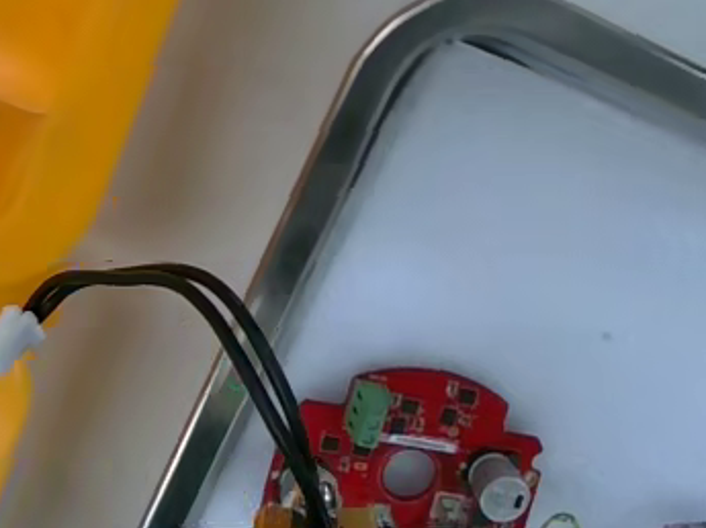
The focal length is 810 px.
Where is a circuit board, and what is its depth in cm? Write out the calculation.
Position in the image: (371, 449)
Edges: (319, 401), (533, 499)
Span in pixels = √((533 - 319)² + (499 - 401)²) = 235 px
Actual span ≈ 7.5 cm
Distance = focal length × actual span / span in pixels = 810 × 7.5 / 235 = 25.9 cm
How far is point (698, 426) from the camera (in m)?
0.281
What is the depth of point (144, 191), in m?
0.237
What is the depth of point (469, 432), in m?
0.266
